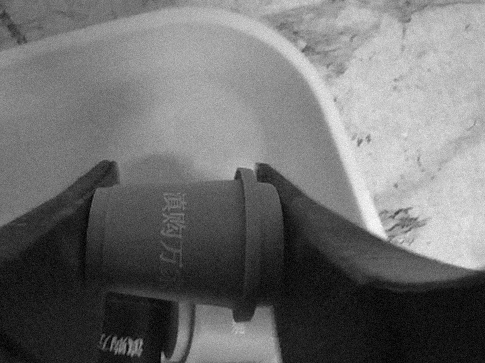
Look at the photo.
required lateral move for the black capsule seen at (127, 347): left
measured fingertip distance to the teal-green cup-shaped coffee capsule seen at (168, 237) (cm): 4.7
